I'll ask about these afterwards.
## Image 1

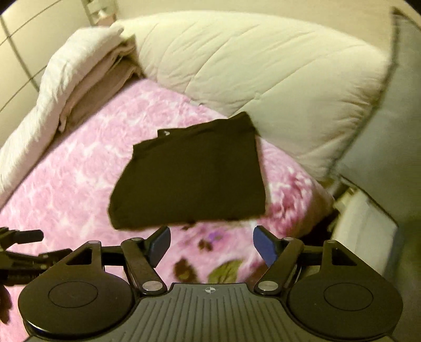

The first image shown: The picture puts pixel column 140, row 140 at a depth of 19.3 in.
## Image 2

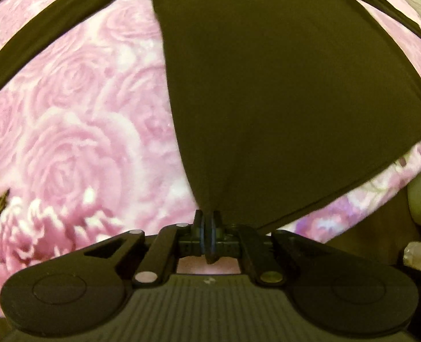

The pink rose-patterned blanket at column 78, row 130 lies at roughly 6.9 in from the camera.
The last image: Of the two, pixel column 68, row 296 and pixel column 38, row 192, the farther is pixel column 38, row 192.
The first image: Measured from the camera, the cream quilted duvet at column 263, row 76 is 13.3 in away.
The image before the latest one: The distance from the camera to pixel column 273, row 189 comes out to 13.5 in.
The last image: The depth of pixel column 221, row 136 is 6.7 in.
